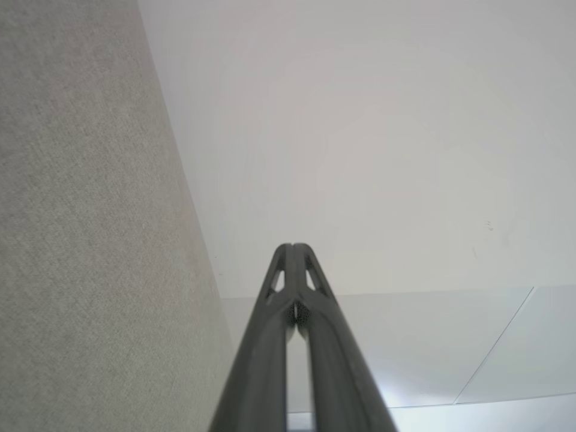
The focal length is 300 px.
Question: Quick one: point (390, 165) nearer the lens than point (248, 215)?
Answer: Yes

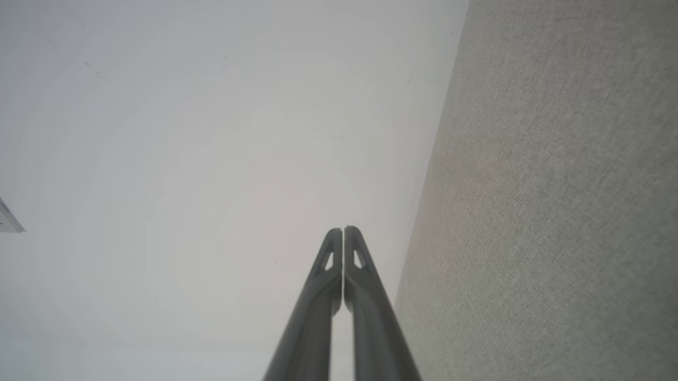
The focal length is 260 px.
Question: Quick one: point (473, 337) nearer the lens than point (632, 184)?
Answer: No

